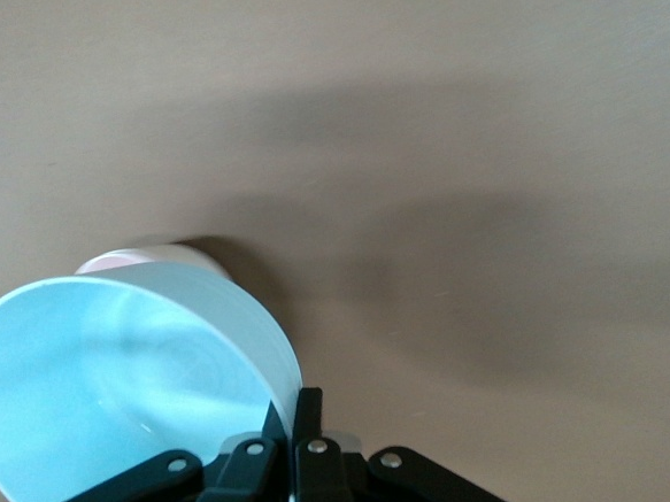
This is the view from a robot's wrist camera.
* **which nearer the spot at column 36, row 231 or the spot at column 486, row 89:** the spot at column 486, row 89
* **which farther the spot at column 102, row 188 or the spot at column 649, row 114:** the spot at column 102, row 188
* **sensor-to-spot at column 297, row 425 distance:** 13.3 cm
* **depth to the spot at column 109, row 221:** 33.6 cm
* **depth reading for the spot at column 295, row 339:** 31.8 cm
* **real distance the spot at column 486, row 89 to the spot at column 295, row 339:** 20.2 cm
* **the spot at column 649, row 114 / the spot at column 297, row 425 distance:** 20.8 cm
